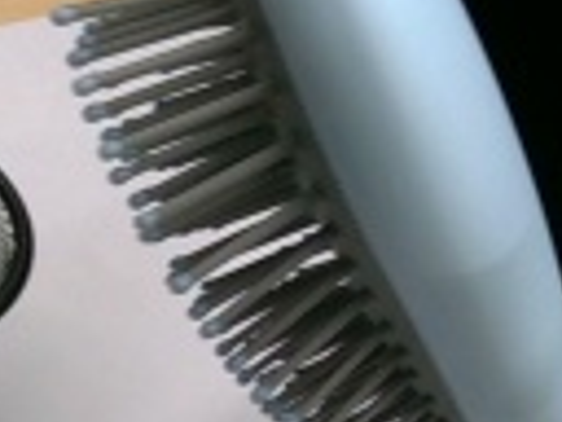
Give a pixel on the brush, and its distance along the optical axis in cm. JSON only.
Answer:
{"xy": [388, 169], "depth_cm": 10.1}

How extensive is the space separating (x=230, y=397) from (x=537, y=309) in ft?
0.96

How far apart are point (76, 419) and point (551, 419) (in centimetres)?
26.2

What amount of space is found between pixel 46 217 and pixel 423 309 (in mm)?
337

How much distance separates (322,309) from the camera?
0.401 feet

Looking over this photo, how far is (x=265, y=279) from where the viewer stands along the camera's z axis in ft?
0.39

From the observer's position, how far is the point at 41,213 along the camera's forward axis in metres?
0.42

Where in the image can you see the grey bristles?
(256,235)

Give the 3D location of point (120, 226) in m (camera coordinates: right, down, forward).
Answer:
(-0.074, 0.008, 0.438)

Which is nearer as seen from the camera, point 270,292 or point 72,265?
point 270,292

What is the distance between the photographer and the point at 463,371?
111 millimetres

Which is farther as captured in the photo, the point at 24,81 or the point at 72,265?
the point at 24,81

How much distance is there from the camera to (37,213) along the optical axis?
1.380 feet

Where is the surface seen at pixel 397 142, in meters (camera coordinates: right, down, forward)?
(0.012, -0.007, 0.100)

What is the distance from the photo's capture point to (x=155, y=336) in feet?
1.30

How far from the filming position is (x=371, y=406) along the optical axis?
0.13 metres

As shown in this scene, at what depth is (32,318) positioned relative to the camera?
0.38 m
